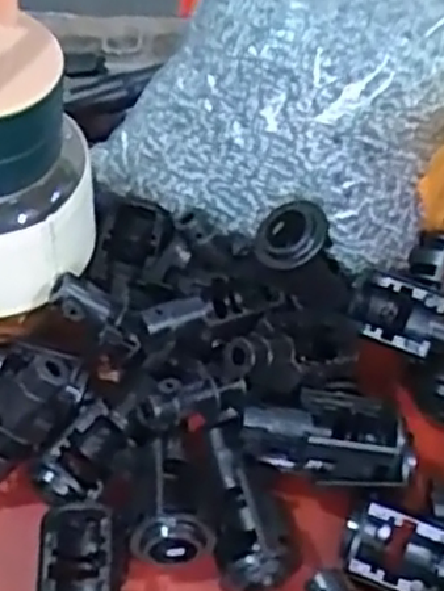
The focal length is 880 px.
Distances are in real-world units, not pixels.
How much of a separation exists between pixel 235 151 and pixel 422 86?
0.071 m

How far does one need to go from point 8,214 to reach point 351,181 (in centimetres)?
12.1

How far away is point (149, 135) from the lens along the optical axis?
1.127 ft

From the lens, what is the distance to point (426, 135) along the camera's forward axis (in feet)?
1.037

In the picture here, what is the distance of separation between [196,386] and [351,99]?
11.3 centimetres

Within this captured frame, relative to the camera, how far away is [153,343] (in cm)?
30.5

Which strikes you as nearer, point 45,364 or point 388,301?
point 45,364

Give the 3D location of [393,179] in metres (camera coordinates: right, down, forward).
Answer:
(0.063, -0.043, 0.322)

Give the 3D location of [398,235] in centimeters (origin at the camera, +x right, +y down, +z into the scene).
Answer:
(6.8, -2.3, 33.8)

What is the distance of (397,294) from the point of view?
32.5 cm

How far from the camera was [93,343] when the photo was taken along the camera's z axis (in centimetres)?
31.4

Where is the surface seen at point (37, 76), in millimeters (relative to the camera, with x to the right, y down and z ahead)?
(-58, -69, 278)

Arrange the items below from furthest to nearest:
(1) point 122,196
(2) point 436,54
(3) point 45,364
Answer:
(1) point 122,196 → (2) point 436,54 → (3) point 45,364

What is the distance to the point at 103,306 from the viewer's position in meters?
0.313

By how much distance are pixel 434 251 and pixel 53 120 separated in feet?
0.493

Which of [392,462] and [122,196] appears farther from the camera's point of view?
[122,196]

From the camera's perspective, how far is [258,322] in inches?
12.01

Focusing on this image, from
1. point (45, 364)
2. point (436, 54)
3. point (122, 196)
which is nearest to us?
point (45, 364)

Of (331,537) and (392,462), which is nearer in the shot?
(392,462)

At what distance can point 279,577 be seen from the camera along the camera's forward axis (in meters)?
0.272

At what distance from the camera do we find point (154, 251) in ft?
1.141

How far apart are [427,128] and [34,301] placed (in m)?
0.155
